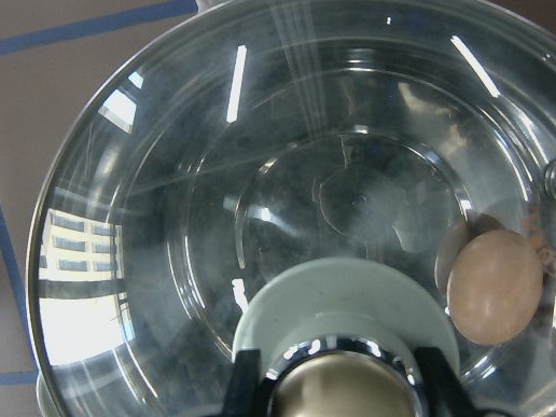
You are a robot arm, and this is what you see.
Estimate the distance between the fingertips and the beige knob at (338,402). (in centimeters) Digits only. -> 3.0
